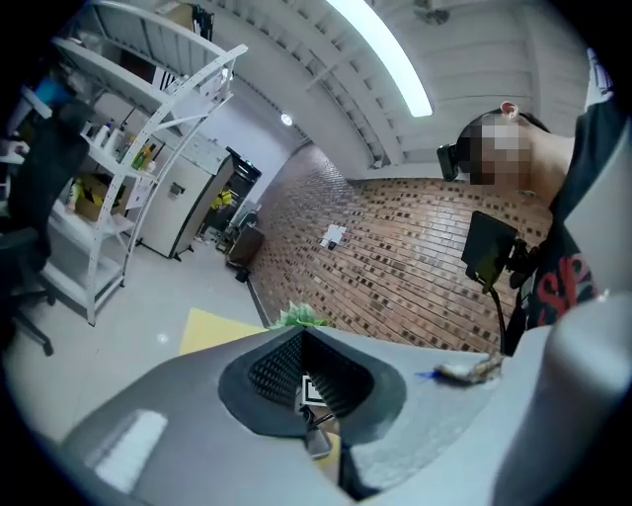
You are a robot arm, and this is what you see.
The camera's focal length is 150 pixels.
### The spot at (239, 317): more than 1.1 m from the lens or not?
Yes

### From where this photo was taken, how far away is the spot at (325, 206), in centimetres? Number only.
222.9

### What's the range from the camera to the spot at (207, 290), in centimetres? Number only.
181.1

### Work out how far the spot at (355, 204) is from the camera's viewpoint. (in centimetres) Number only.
179.4

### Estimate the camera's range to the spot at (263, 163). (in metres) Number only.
4.661

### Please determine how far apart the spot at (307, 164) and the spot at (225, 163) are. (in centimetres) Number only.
243.4

